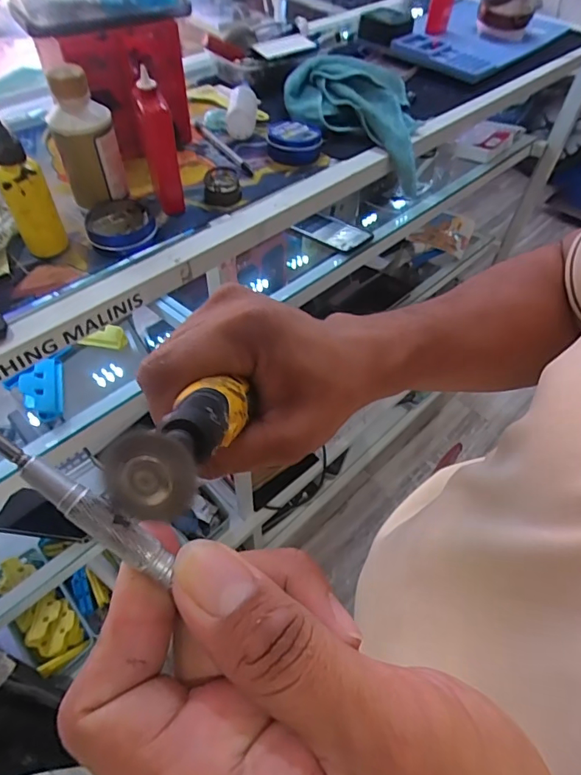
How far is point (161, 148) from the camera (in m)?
0.426
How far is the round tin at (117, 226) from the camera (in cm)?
44.3
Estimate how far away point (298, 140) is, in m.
0.540
